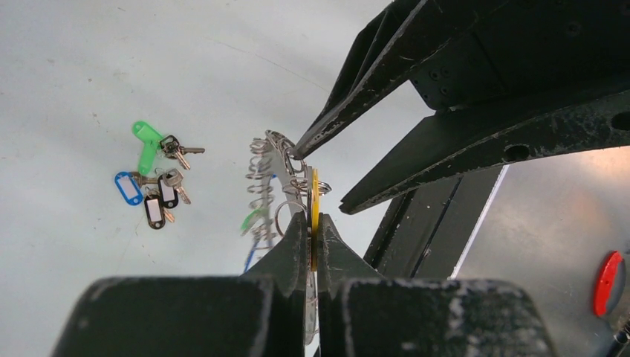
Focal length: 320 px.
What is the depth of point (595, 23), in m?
0.097
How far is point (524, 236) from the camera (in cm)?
54.0
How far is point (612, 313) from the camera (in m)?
0.566
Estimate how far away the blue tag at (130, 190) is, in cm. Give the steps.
Actual size ≈ 5.0 cm
Edges: (119, 172), (138, 204)
Size in the image = √((138 - 119)² + (204 - 172)²) = 37 px
Distance from the camera = focal length × actual size / size in the image = 320 × 5.0 / 37 = 43.2 cm
